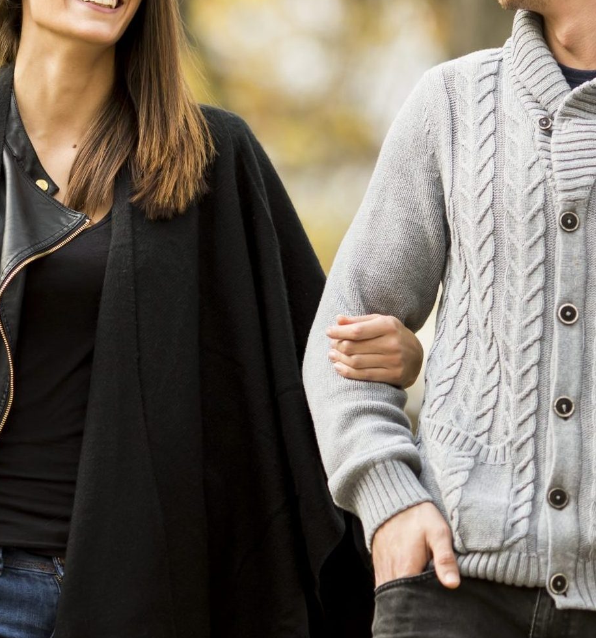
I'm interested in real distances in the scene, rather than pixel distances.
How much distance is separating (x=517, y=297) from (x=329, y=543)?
58.8 inches

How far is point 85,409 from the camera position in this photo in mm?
7744

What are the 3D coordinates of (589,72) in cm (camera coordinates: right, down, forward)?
(56, -47, 698)

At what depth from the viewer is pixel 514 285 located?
6.69 m

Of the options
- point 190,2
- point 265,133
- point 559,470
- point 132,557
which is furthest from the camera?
point 265,133

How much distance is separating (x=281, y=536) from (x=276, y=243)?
0.71m

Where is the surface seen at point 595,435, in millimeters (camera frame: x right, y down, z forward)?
(531, 207, 6477)

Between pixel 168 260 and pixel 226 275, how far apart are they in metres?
0.25

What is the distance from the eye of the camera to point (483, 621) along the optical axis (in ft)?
21.5

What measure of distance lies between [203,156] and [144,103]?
0.62ft

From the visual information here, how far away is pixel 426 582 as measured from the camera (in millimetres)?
6632

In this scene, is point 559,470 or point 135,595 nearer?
point 559,470

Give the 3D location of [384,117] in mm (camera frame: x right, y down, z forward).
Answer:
(706, -1648, 29640)

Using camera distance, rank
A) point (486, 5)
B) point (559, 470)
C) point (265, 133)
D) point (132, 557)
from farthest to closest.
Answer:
point (265, 133)
point (486, 5)
point (132, 557)
point (559, 470)

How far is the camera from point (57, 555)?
7642 millimetres

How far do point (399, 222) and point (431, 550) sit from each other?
752 millimetres

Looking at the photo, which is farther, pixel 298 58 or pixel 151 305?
pixel 298 58

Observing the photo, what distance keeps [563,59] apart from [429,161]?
329mm

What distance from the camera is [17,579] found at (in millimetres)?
7584

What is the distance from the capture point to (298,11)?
29768mm

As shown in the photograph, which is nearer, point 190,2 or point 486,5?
point 486,5

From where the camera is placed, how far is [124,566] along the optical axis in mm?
7651

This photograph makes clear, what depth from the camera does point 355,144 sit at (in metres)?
29.4
